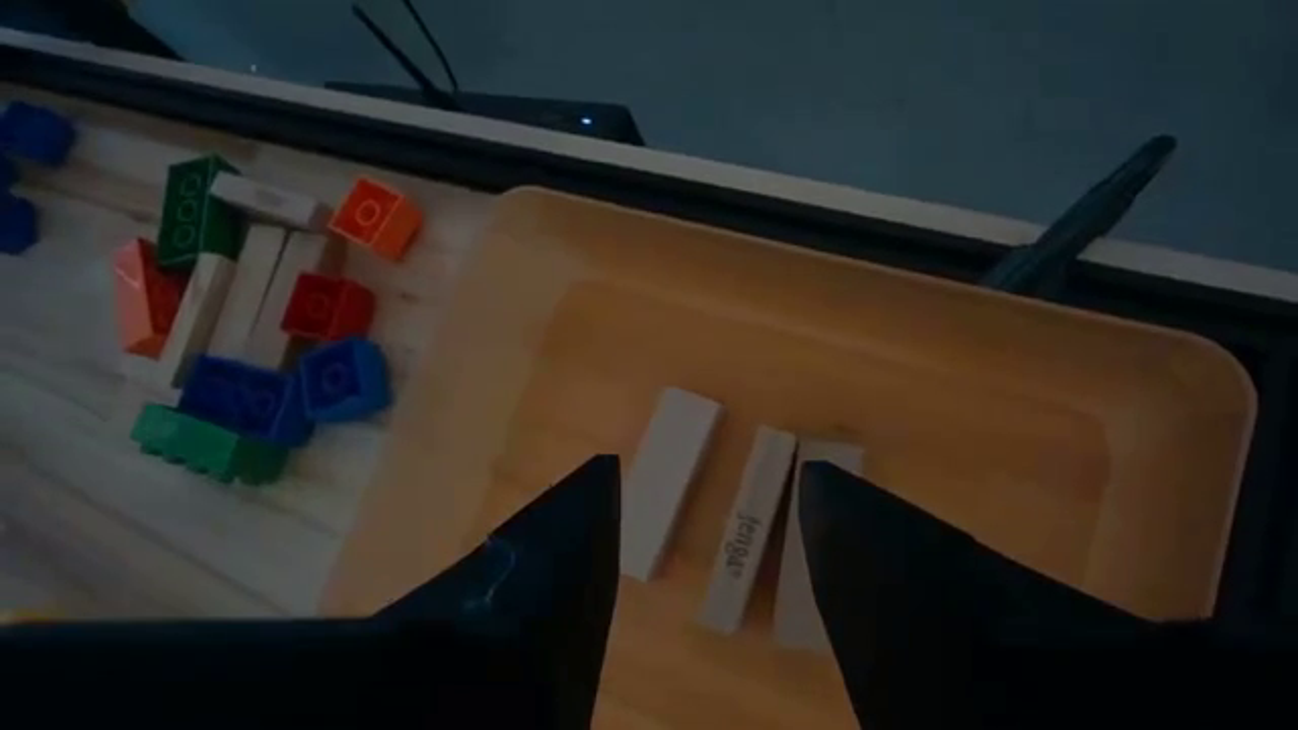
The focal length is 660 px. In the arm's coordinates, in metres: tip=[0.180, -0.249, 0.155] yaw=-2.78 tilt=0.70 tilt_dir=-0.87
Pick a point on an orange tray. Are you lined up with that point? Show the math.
Orange tray: pixel (974, 406)
Where the gripper would land if it went straight down: (796, 531)
Error right in the image ≈ 0.071 m
Error up in the image ≈ 0.046 m
Image right, in the arm's axes = (cos(yaw), sin(yaw)) = (cos(-2.78), sin(-2.78)) = (-0.935, -0.354)
Image up, in the arm's axes = (-sin(yaw), cos(yaw)) = (0.354, -0.935)
Move = error right × image right + error up × image up = 0.071 × (-0.935, -0.354) + 0.046 × (0.354, -0.935) = (-0.050, -0.068) m
Goal = tip + move = (0.180, -0.249) + (-0.050, -0.068) = (0.130, -0.317) m
Distance to move = √((-0.050)² + (-0.068)²) = 0.084 m
Lined up (within 0.02 m)? 0.084 ≥ 0.02, so no
